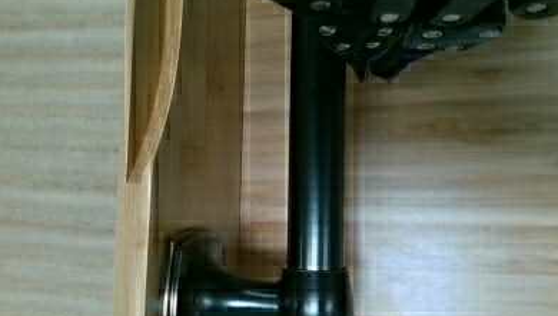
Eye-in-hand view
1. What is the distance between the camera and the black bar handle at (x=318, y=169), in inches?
6.4 inches
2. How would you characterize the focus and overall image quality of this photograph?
The image is somewhat soft and low in resolution, although the main shapes remain clear.
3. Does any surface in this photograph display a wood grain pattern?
Yes, it does.
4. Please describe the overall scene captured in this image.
The image is a close view of light wood-grain surfaces with a dark, glossy bar running vertically and joining a mount near the bottom. Dark gripper fingers with pale round dots extend into the view from the top. A curved piece of light wood is visible on the left.
